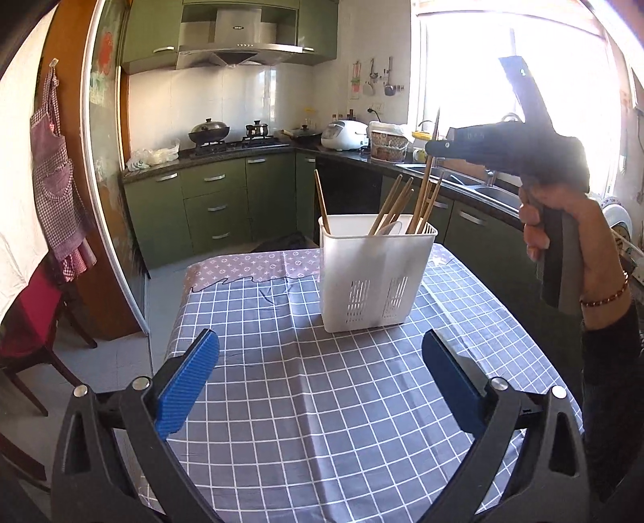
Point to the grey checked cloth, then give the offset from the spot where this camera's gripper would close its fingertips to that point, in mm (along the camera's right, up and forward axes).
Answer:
[282,382], offset (-46, -113, 149)

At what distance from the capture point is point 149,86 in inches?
48.85

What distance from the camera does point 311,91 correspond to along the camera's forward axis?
204.4cm

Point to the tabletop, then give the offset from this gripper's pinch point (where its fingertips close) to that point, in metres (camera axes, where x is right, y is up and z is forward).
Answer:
(322, 423), offset (0.003, -0.143, 0.105)

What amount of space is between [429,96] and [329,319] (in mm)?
1822

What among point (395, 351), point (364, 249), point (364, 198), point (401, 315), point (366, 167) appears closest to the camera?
point (364, 249)

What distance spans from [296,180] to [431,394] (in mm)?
1850

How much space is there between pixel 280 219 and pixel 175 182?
35.87 inches

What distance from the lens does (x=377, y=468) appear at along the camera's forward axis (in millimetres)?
185

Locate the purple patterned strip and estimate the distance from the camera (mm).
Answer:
(258, 264), 504 mm

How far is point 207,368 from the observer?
9.3cm

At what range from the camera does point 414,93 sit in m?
1.363

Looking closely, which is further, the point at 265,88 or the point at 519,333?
the point at 265,88

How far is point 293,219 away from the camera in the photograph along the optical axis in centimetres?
208.0

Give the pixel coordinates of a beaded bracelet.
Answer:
[605,300]

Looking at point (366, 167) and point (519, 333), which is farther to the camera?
point (366, 167)

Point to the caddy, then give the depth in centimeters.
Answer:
[376,274], 30.0 centimeters

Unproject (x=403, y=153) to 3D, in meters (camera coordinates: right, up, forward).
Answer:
(0.463, 0.606, 1.213)

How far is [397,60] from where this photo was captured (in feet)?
4.221

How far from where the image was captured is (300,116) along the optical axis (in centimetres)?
213.5

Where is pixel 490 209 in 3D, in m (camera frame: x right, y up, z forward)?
(0.611, 0.194, 0.719)

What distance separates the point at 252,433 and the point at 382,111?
2.002 m
